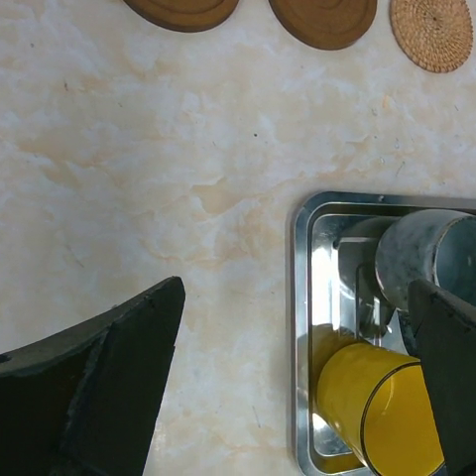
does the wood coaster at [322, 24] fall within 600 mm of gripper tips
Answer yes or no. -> yes
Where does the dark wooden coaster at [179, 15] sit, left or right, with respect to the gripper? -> left
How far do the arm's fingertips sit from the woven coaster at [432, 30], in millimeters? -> about 374 mm
